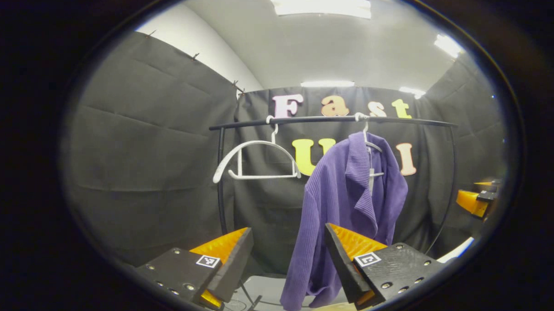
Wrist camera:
How much more distant from the viewpoint is the black rail at <328, 120> than the purple ribbed jacket at <343, 206>? Answer: It's 118 millimeters deeper.
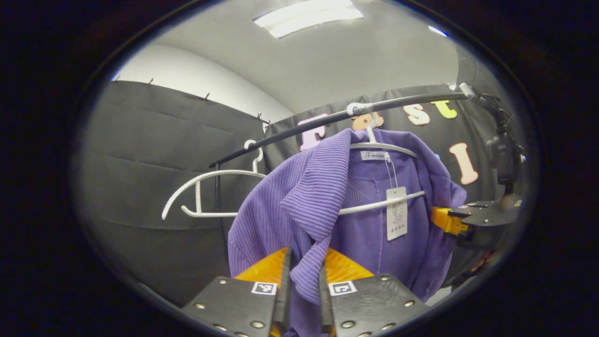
How much more distant from the viewpoint is the point at <368, 260> than the point at <310, 240>? Answer: It's 26 millimeters deeper.
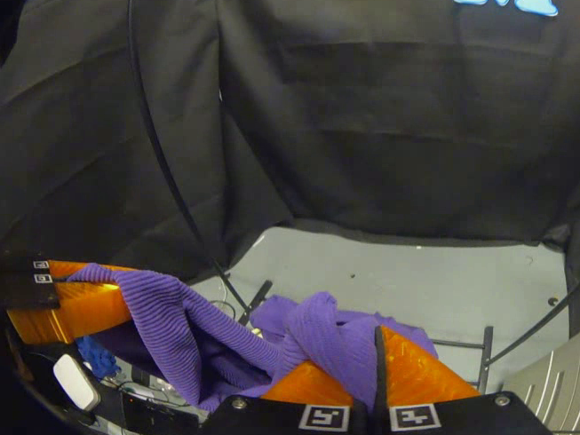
How much more distant from the viewpoint is the point at <296, 189> than the point at <132, 193>? Answer: It's 368 millimeters deeper.
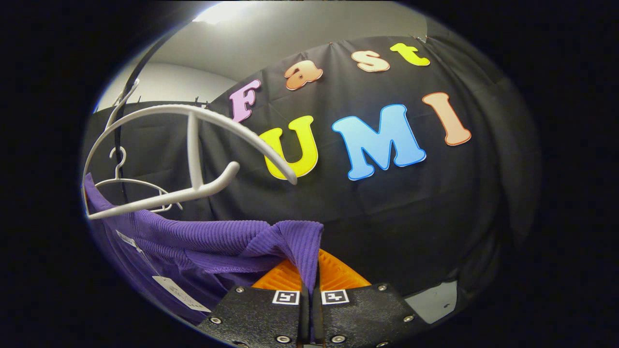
How much more distant from the viewpoint is the purple knit garment at <208, 237> than the point at <347, 282>? Answer: It's 44 millimeters deeper.
